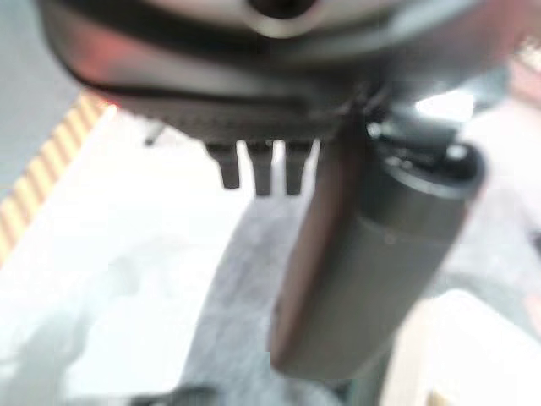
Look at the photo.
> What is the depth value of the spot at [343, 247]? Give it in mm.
67
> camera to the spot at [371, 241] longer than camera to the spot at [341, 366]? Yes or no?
no
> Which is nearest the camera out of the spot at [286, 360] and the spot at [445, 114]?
spot at [445, 114]
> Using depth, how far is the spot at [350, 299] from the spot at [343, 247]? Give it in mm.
18
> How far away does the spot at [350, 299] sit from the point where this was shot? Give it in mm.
74
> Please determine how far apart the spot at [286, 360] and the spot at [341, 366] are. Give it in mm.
22
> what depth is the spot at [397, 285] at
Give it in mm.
68
